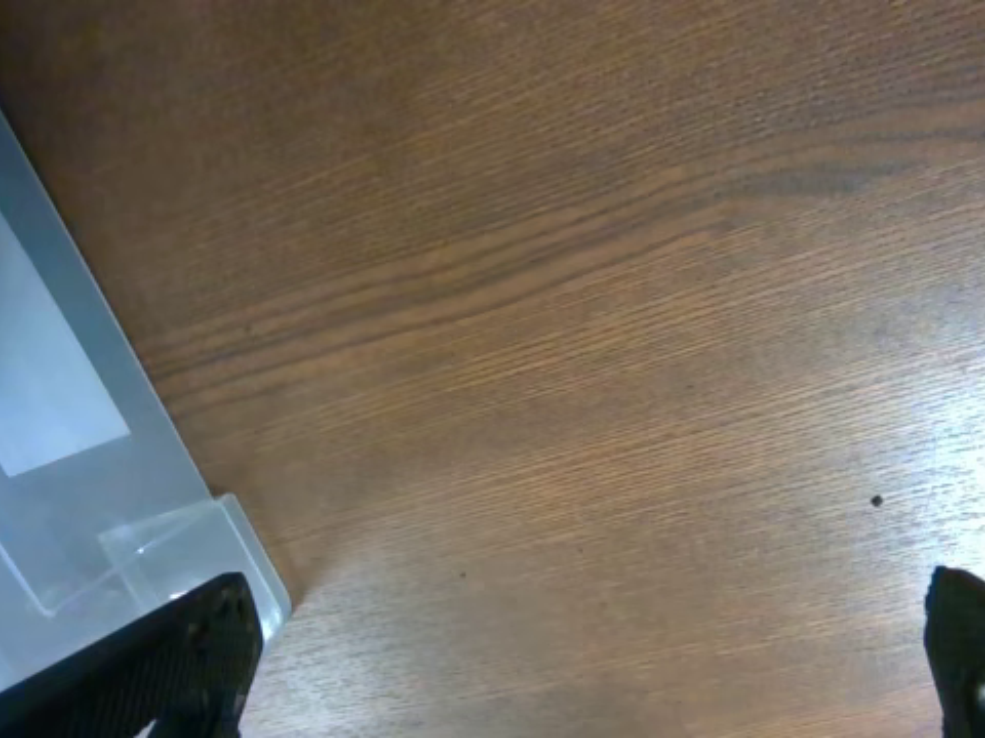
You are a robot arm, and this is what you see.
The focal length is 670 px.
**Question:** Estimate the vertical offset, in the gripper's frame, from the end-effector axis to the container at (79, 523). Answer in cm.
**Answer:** 12.2 down

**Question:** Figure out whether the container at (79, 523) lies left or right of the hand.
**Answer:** left

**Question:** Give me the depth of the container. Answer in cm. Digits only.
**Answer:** 30.6

